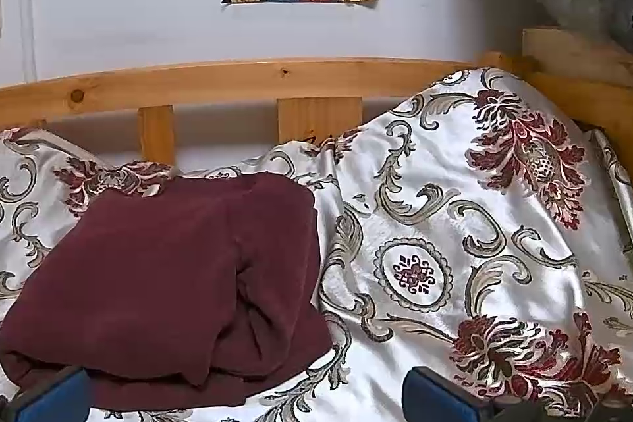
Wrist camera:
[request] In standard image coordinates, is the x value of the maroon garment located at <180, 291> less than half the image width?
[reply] yes
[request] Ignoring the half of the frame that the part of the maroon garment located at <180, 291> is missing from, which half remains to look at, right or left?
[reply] left
